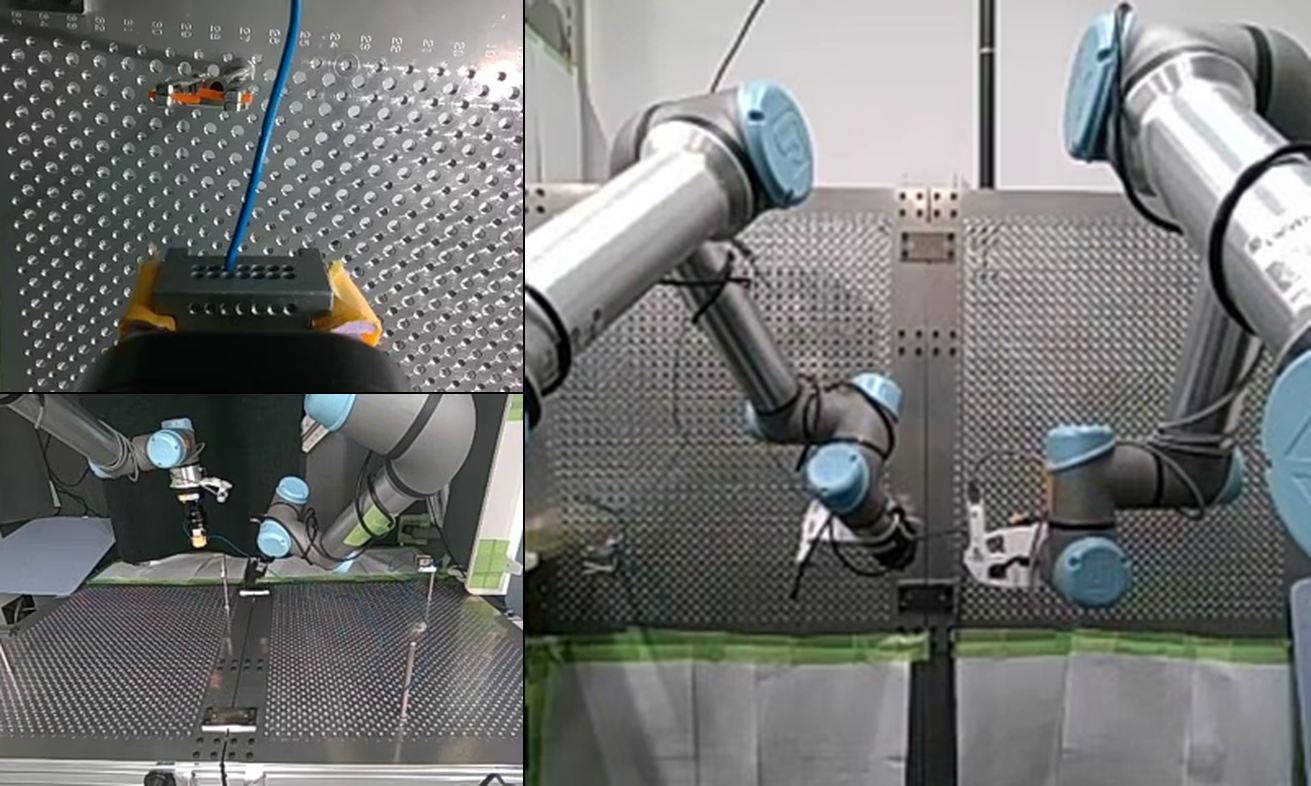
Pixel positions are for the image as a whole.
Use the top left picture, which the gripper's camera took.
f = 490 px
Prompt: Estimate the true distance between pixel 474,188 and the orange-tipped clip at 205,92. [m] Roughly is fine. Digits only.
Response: 0.24

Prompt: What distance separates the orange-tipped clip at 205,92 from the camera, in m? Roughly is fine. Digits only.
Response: 0.19

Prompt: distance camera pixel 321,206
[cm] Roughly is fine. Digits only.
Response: 37

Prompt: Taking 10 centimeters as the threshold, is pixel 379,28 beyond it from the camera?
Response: Yes.

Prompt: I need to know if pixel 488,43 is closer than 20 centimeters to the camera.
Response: No.

